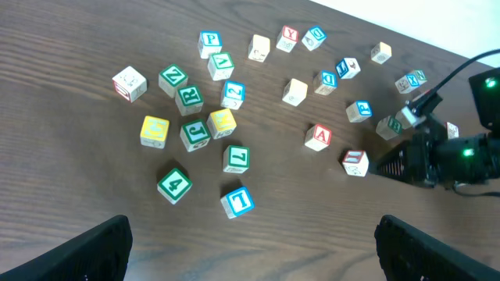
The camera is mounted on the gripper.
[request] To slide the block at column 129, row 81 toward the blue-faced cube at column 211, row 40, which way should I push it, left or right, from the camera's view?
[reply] right
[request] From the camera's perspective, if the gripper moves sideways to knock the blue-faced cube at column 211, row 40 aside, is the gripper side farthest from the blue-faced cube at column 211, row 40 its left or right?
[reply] right
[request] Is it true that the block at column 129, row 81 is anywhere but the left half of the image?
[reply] no
